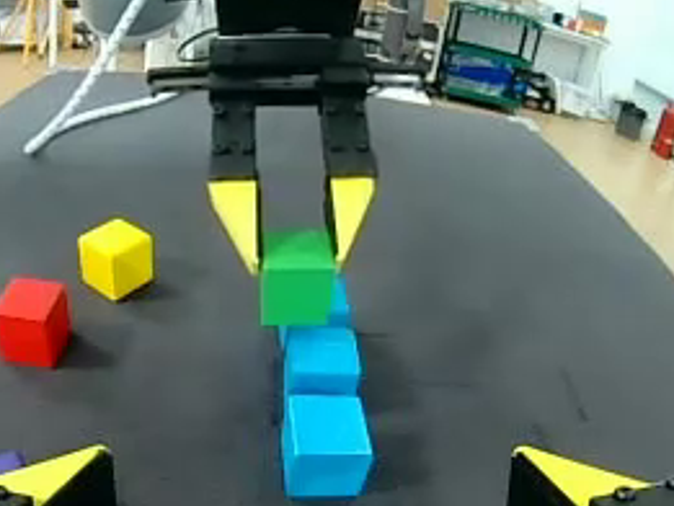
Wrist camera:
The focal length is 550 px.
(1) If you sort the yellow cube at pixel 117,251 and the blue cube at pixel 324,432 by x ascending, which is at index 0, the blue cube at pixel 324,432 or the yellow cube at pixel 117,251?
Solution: The yellow cube
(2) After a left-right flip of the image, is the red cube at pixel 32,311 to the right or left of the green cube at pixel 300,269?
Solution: Right
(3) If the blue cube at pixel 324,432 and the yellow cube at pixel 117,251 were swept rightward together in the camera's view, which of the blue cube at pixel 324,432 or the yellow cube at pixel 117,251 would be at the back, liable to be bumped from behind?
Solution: The yellow cube
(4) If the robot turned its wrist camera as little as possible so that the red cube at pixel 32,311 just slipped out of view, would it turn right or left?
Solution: Right
